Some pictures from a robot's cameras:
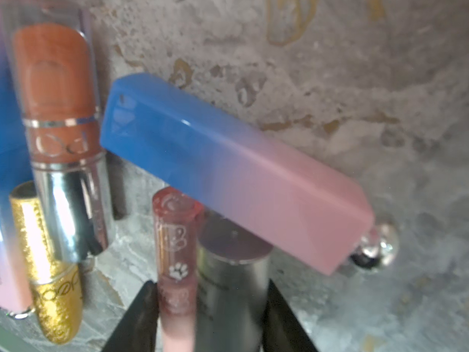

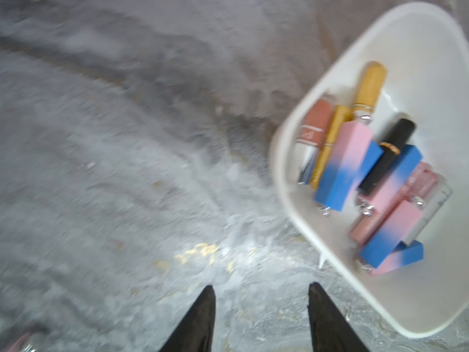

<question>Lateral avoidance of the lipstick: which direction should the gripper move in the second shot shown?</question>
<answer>left</answer>
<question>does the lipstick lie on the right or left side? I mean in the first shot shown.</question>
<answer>left</answer>
